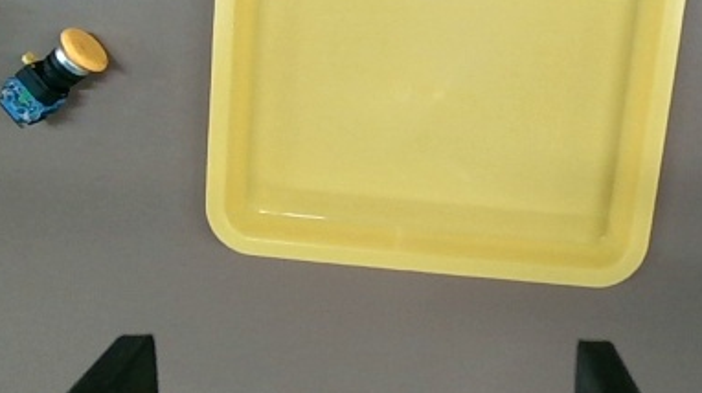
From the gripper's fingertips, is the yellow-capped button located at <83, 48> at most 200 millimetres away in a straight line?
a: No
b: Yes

a

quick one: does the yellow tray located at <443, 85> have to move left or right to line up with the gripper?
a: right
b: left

b

